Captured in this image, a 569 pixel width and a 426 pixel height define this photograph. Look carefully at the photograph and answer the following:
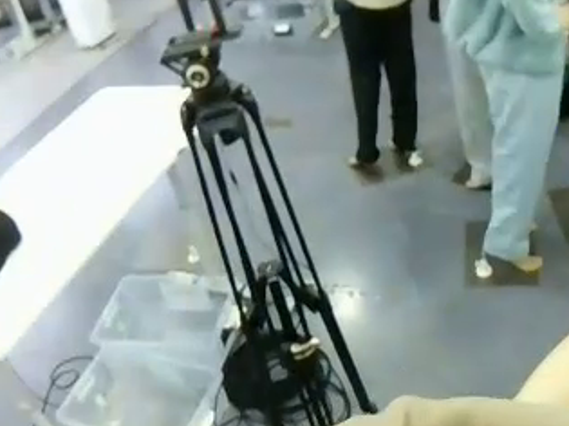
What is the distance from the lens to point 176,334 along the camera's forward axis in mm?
2398

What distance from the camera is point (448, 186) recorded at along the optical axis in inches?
111.98

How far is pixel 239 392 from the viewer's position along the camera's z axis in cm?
214.9

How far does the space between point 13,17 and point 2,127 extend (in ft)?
5.286

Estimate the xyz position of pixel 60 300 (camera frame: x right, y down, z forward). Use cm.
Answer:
(-102.4, 38.1, 283.5)

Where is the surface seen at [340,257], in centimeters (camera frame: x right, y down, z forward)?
(22.6, 17.8, 263.7)

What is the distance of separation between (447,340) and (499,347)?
7.31 inches

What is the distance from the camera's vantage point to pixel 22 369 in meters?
2.536

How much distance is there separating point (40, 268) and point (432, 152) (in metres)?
2.049

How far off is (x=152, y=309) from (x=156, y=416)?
0.502 m

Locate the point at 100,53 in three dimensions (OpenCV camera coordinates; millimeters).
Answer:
(-1498, -1306, 5066)

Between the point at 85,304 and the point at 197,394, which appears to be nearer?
the point at 197,394

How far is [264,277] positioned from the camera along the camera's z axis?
142.2cm

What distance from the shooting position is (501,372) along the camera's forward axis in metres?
2.023

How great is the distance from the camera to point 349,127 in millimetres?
3402

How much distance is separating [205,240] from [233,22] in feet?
6.852

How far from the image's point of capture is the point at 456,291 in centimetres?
235.0

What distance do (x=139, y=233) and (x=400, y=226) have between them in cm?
123.9

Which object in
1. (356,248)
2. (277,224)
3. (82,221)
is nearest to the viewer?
(277,224)

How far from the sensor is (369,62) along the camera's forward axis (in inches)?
107.70

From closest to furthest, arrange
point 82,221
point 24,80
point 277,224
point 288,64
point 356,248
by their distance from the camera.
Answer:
point 277,224 < point 82,221 < point 356,248 < point 288,64 < point 24,80

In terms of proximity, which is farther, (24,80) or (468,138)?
(24,80)

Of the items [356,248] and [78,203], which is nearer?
[78,203]
